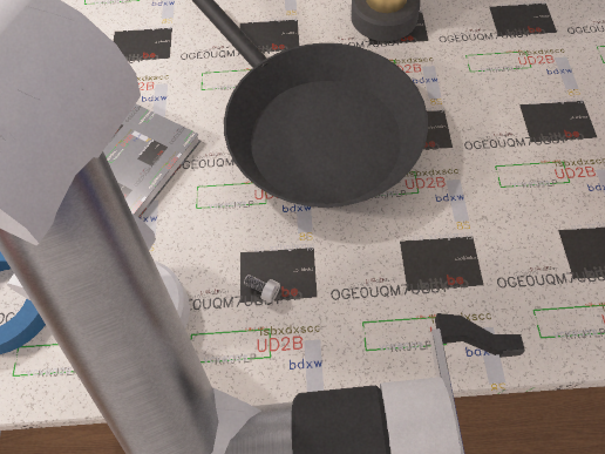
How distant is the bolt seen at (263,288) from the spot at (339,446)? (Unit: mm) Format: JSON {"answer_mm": 267}
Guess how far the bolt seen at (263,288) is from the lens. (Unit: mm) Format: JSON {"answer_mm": 569}
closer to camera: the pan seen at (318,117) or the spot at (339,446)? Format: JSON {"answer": "spot at (339,446)"}
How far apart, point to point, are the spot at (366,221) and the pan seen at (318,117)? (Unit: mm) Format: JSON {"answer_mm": 156}
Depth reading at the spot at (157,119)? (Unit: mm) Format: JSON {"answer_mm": 676}
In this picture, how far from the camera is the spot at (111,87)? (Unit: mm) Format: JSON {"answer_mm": 240}
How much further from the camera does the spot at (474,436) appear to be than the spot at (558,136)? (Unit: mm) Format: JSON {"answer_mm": 452}
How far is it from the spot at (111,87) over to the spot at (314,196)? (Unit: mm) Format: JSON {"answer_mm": 403}
